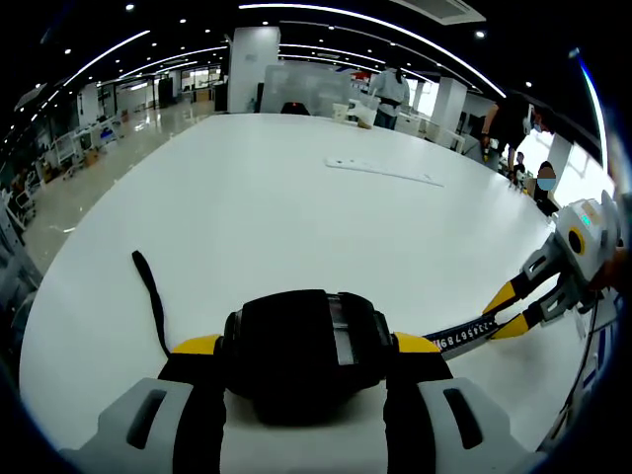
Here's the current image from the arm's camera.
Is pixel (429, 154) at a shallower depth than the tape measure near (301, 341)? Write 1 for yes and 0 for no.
0
